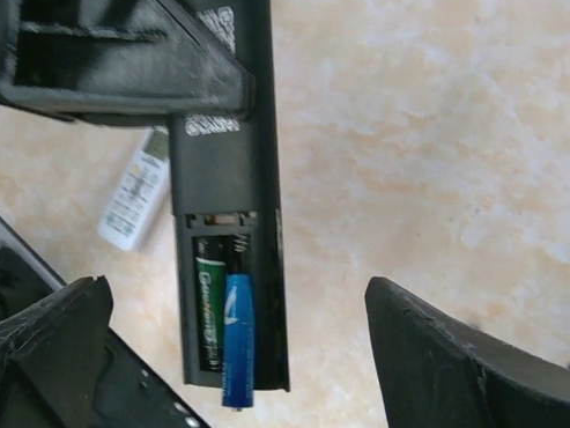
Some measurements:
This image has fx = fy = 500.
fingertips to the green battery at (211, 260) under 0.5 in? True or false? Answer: False.
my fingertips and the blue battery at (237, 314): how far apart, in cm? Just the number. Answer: 1.7
